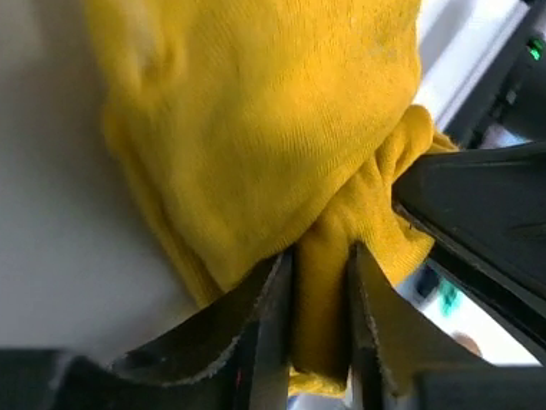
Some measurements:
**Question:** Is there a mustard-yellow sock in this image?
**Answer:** Yes

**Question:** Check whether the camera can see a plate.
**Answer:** No

